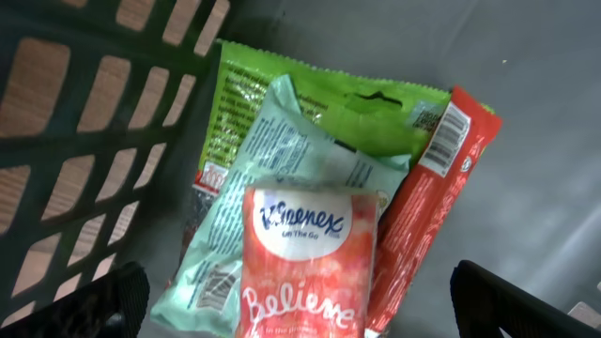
An arm moving in from the image's left side grabs the first object it reaches horizontally. Which is it, the red packet @ (423, 207) or the pale green packet @ (273, 160)?
=> the pale green packet
If the Kleenex pack were nudged slightly to the right from the camera's view, would the Kleenex pack and the red packet @ (423, 207) end up further apart or closer together?
=> closer together
